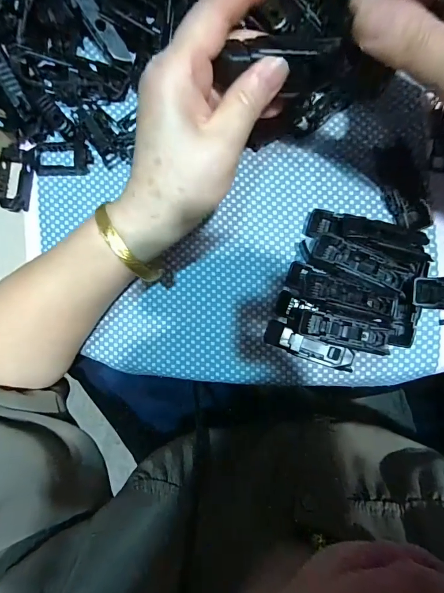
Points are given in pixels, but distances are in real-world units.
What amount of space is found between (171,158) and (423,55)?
0.374 feet

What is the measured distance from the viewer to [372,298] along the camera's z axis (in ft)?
0.807

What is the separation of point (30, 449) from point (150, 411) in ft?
0.547

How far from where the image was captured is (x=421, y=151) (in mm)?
262

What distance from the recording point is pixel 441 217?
25.8 cm

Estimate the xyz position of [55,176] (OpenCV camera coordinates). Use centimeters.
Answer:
(-13.3, -9.4, 29.4)

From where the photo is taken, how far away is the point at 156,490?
0.718 feet

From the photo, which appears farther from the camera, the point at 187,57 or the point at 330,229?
the point at 330,229

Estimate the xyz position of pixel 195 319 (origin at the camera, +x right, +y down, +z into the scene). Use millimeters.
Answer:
(-20, 19, 274)

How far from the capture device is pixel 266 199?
0.273 metres

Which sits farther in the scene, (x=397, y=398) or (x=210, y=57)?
(x=397, y=398)

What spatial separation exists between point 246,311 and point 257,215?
74 millimetres

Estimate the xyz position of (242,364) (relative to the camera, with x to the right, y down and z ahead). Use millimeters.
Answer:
(16, 54, 267)

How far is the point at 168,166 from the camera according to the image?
0.177 meters

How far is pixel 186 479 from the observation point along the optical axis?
245 mm

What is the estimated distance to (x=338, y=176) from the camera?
0.877ft

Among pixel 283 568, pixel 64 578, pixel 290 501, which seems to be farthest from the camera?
pixel 290 501

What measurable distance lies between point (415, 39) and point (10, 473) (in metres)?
0.294

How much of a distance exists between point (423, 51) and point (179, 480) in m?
0.270

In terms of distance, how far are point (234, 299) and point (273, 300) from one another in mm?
30

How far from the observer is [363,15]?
0.145 metres

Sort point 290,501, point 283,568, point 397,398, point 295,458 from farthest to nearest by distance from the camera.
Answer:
point 397,398 > point 295,458 > point 290,501 > point 283,568
